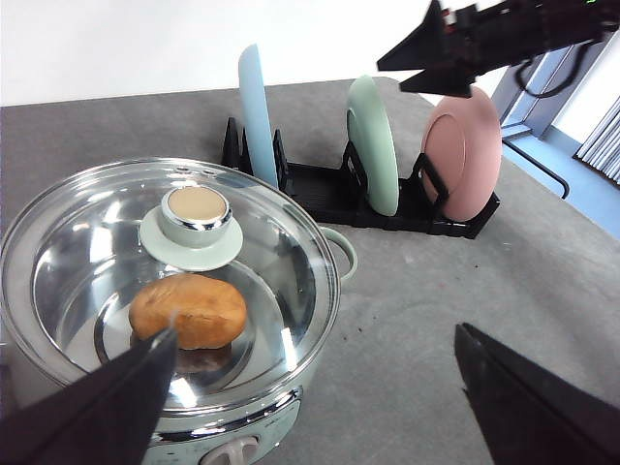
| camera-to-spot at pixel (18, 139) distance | 579 millimetres |
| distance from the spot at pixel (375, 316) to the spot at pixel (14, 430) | 482 millimetres |
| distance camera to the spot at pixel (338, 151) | 796 millimetres |
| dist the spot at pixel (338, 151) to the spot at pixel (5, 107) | 508 millimetres |
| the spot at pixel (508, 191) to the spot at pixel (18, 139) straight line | 825 millimetres |
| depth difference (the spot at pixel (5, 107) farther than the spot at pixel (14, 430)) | 543 millimetres |
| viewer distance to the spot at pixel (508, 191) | 879 millimetres |
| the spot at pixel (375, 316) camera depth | 538 millimetres |
